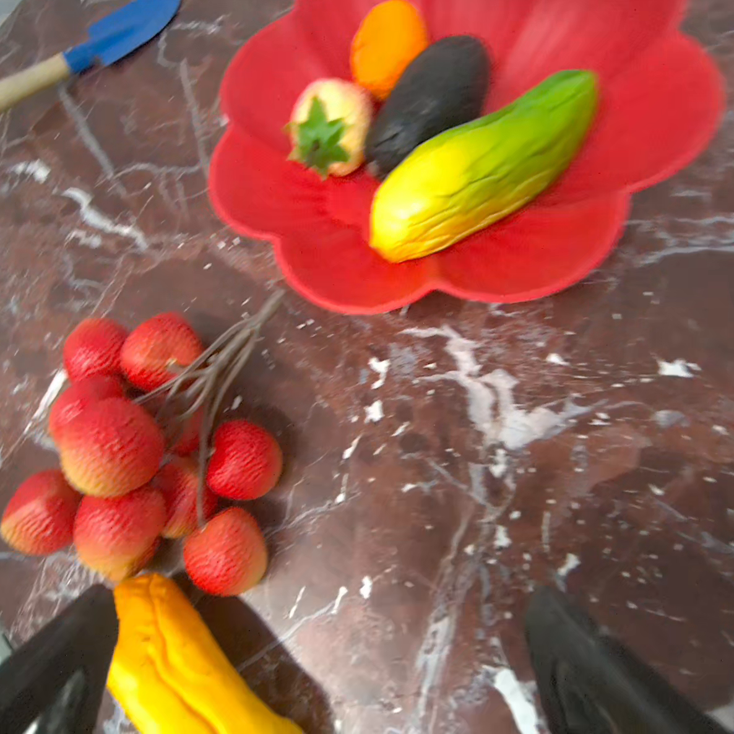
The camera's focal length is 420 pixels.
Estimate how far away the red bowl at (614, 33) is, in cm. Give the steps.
Actual size ≈ 23.6 cm
Edge pixels: (214, 152), (699, 152)
Size in the image = 699 - 214 = 485 px
Depth = focal length × actual size / size in the image = 420 × 23.6 / 485 = 20.4 cm
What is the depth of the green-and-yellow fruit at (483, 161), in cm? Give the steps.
Actual size ≈ 4.9 cm
Edge pixels: (464, 124), (510, 212)
Size in the image = √((510 - 464)² + (212 - 124)²) = 99 px
Depth = focal length × actual size / size in the image = 420 × 4.9 / 99 = 20.8 cm
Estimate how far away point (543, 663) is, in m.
0.087
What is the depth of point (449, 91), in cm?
22.4
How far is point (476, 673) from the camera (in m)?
0.183
